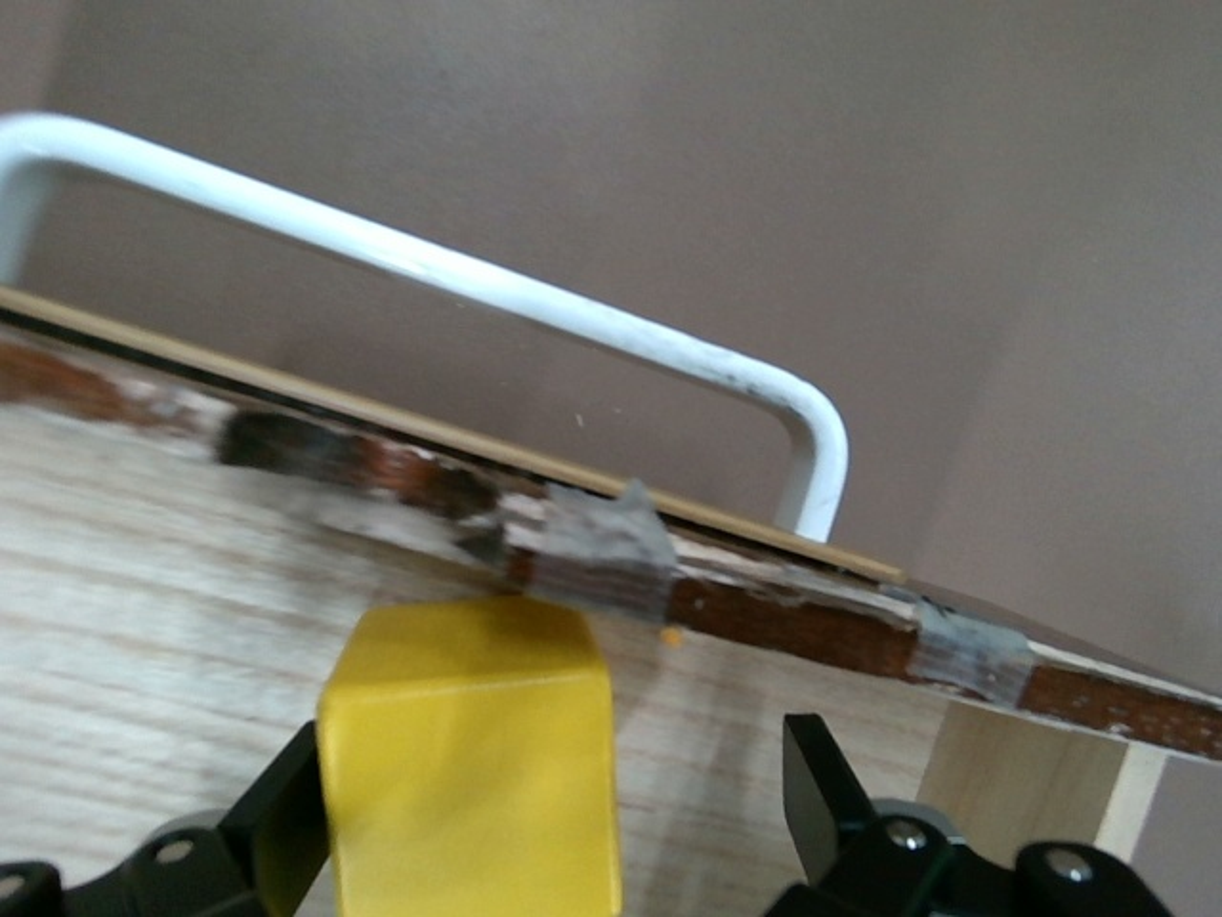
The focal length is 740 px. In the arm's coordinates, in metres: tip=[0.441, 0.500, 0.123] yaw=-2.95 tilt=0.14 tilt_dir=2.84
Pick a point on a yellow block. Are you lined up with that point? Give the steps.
Yellow block: pixel (468, 736)
Spot straight below the gripper: (567, 730)
Gap right in the picture ≈ -0.018 m
Gap up in the picture ≈ 0.023 m
Picture right, in the arm's axes = (cos(yaw), sin(yaw)) = (cos(-2.95), sin(-2.95)) = (-0.982, -0.190)
Picture up, in the arm's axes = (-sin(yaw), cos(yaw)) = (0.190, -0.982)
Move = gap right × picture right + gap up × picture up = -0.018 × (-0.982, -0.190) + 0.023 × (0.190, -0.982) = (0.022, -0.019) m
Target = tip + move = (0.441, 0.500) + (0.022, -0.019) = (0.463, 0.481) m
Distance to move = √(0.022² + (-0.019)²) = 0.029 m
Lined up (within 0.02 m)? 0.029 ≥ 0.02, so no
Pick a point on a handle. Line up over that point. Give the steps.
Handle: pixel (41, 144)
Spot straight below the gripper: (567, 730)
Gap right in the picture ≈ -0.084 m
Gap up in the picture ≈ 0.118 m
Picture right, in the arm's axes = (cos(yaw), sin(yaw)) = (cos(-2.95), sin(-2.95)) = (-0.982, -0.190)
Picture up, in the arm's axes = (-sin(yaw), cos(yaw)) = (0.190, -0.982)
Move = gap right × picture right + gap up × picture up = -0.084 × (-0.982, -0.190) + 0.118 × (0.190, -0.982) = (0.105, -0.100) m
Target = tip + move = (0.441, 0.500) + (0.105, -0.100) = (0.546, 0.400) m
Distance to move = √(0.105² + (-0.100)²) = 0.145 m
Lined up already (within 0.02 m)? 0.145 ≥ 0.02, so no
